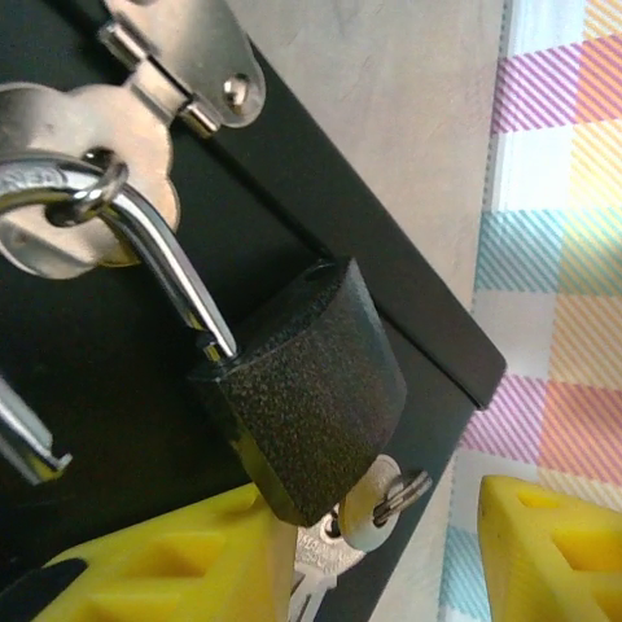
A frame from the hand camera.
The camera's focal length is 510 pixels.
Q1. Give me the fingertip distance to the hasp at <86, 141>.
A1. Around 2.9 inches, I'd say.

